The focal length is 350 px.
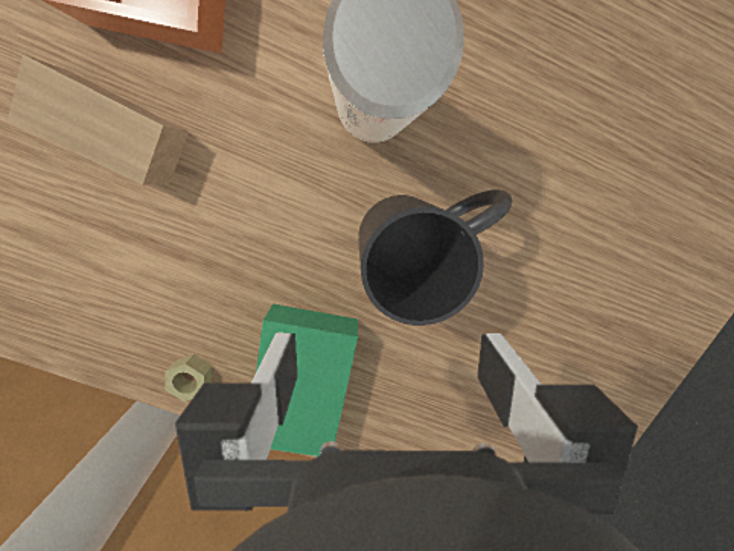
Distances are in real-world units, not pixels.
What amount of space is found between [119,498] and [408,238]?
0.501 meters

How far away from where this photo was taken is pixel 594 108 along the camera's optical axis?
0.861ft

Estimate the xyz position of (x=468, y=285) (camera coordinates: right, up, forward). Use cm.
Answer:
(5.9, -0.6, 20.6)

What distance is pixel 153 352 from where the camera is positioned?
0.306m

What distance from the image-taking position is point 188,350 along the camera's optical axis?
0.306m

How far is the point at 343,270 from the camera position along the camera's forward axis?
0.291 m

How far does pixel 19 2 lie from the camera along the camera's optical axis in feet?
0.749

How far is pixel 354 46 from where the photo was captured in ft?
0.418

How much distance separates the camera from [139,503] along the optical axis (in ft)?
1.612

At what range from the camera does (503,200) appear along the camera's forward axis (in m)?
0.206

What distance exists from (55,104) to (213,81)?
9.7cm

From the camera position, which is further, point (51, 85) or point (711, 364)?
point (711, 364)

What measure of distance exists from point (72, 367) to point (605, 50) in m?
0.495

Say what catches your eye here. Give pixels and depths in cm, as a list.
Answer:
- can (390, 50): 12.8 cm
- nut (183, 384): 30.8 cm
- box (317, 375): 27.8 cm
- mug (425, 254): 28.5 cm
- block (95, 122): 21.8 cm

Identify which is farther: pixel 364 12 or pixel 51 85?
pixel 51 85

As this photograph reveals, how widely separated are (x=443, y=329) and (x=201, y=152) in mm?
241

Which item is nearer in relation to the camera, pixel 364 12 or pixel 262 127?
pixel 364 12

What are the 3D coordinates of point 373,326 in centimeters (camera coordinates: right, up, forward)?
(0.6, -4.4, 30.6)
